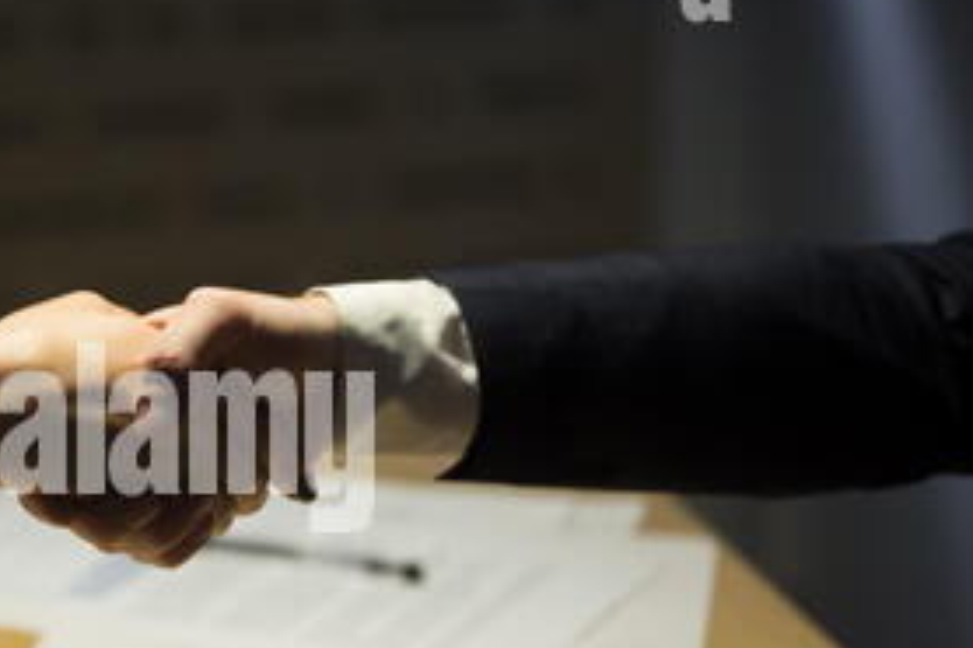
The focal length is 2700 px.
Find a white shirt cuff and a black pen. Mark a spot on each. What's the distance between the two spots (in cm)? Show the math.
White shirt cuff: pixel (411, 369), depth ≈ 126.4 cm
Black pen: pixel (327, 555), depth ≈ 154.5 cm
Difference across the image ≈ 9.8 cm
Depth difference = 154.5 - 126.4 = 28.1 cm
Total distance = √(difference across the image² + depth difference²) = √(9.8² + 28.1²) = 29.8 cm
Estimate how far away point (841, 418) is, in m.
1.31
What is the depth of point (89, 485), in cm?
121.6
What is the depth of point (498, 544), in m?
1.57
